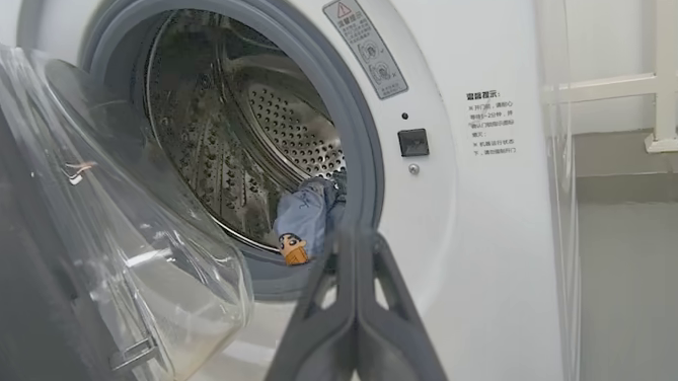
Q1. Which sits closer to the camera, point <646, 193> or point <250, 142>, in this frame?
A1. point <250, 142>

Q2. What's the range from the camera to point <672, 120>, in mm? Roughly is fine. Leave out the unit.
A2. 1006

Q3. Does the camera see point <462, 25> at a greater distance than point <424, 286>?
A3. Nope

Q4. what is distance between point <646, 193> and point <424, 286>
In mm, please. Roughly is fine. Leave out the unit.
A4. 810

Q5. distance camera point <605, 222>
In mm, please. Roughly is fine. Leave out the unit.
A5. 1015

